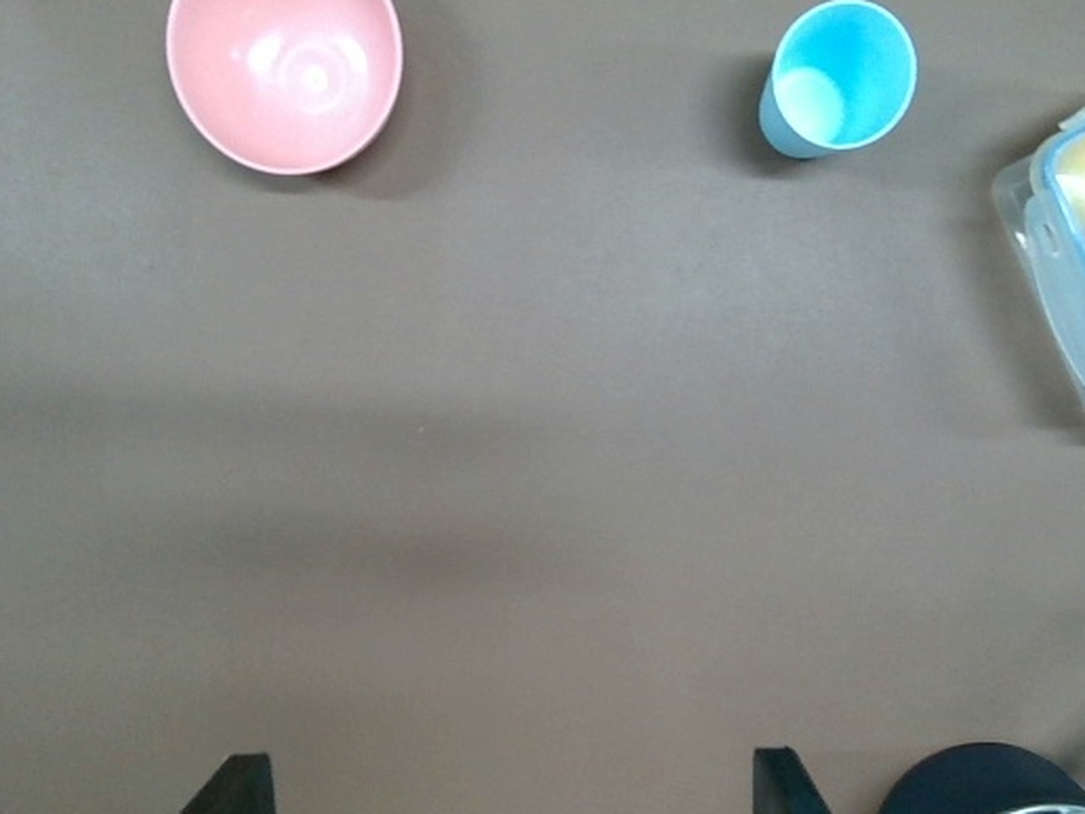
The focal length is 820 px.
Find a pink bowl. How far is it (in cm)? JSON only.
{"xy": [282, 45], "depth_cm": 49.4}
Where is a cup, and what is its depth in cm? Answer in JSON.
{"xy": [840, 87], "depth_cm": 50.5}
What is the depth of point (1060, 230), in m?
0.46
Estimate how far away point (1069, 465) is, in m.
0.56
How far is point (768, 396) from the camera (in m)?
0.55
